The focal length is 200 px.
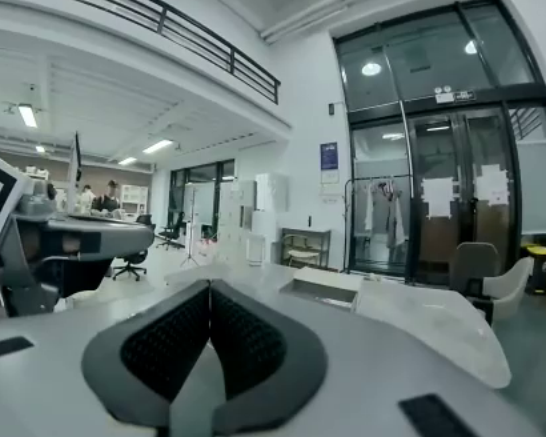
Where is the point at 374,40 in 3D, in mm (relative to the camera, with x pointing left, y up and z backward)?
(-2139, 3102, -2887)

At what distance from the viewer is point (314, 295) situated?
0.712 m

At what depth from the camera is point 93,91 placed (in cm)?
166.8

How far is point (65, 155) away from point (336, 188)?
259.54 inches

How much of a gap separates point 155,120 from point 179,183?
2.394 m

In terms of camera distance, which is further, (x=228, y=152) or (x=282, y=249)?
(x=228, y=152)

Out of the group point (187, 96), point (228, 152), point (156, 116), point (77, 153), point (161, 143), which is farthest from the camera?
point (228, 152)

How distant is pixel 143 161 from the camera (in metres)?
4.468

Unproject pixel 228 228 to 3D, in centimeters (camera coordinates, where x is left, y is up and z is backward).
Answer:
(85.5, -20.7, -389.7)

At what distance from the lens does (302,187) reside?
3.513 meters

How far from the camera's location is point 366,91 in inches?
122.59

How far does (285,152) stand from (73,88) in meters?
3.629

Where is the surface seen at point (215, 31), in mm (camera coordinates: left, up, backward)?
(752, 3042, -2356)

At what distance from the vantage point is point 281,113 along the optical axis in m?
3.217

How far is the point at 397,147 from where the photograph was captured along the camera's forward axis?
9.739ft

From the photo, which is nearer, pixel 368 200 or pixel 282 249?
pixel 368 200

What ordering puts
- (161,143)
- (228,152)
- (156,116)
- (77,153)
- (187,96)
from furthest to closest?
(228,152) > (161,143) > (156,116) > (187,96) > (77,153)

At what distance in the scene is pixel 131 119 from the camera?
268.2cm

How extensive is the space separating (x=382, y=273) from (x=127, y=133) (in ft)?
17.845

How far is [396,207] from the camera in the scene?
8.366ft

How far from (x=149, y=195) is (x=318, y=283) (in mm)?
5672

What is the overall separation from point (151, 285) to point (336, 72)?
183.91 inches

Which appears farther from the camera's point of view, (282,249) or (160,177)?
(160,177)
